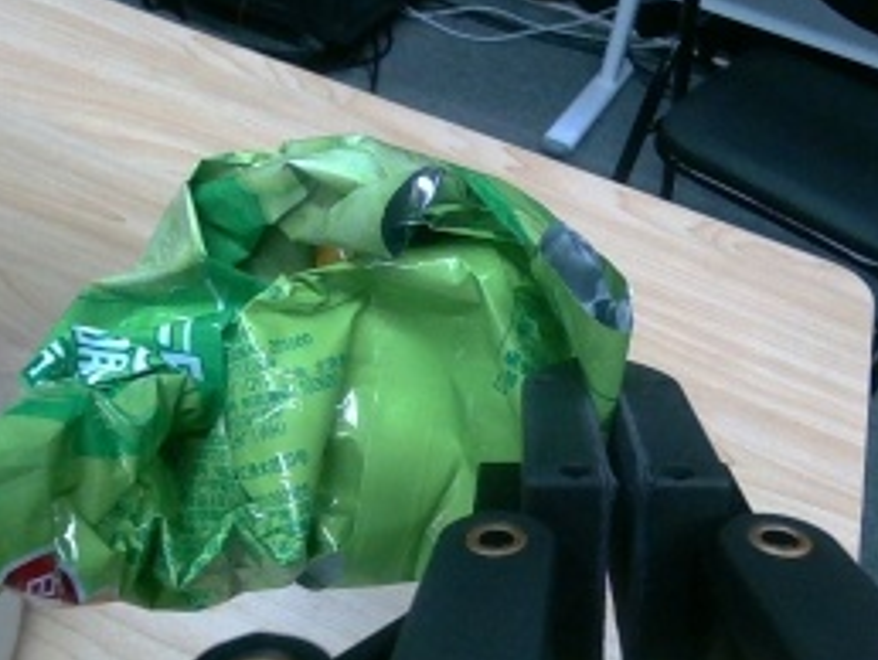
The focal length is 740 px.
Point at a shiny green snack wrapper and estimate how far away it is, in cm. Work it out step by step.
Location: (246, 433)
Endpoints: (79, 301), (371, 582)
Size in pixels = sqrt((371 - 79)**2 + (582 - 301)**2) = 405 px
True size ~ 5.7 cm
Depth = focal length * true size / size in pixels = 740 * 5.7 / 405 = 10.4 cm
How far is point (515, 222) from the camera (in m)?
0.106
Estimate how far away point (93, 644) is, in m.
0.246
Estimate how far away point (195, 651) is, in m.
0.250
